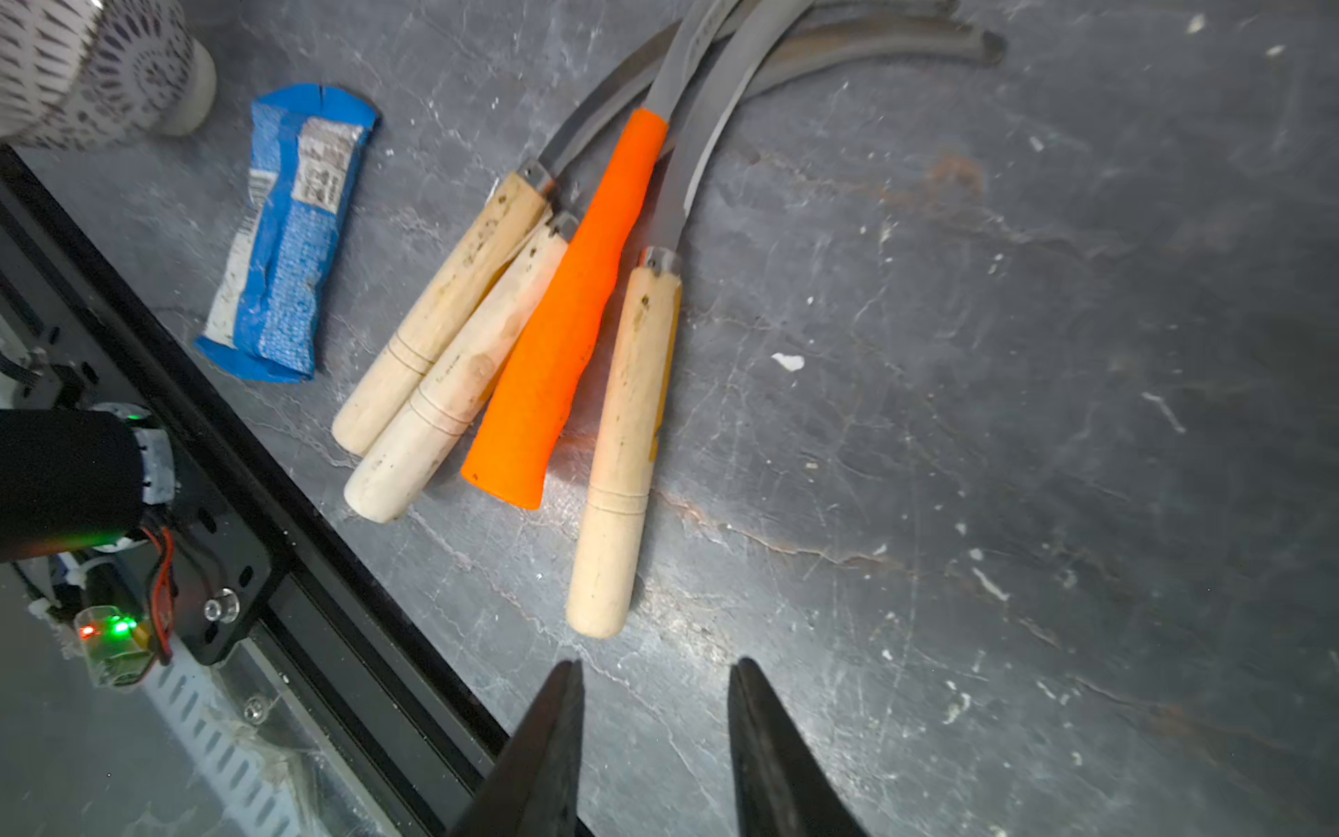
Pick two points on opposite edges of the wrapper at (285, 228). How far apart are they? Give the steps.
Actual size ≈ 13.4 cm
Edge pixels: (248, 378), (321, 85)
Size in the image = √((321 - 248)² + (378 - 85)²) = 302 px
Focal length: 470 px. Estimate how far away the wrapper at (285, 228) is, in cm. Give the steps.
Distance = focal length × actual size / size in the image = 470 × 13.4 / 302 = 20.9 cm
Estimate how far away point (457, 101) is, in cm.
21.3
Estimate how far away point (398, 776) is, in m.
0.214
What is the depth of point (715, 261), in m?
0.185
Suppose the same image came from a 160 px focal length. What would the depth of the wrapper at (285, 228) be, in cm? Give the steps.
Distance = focal length × actual size / size in the image = 160 × 13.4 / 302 = 7.1 cm
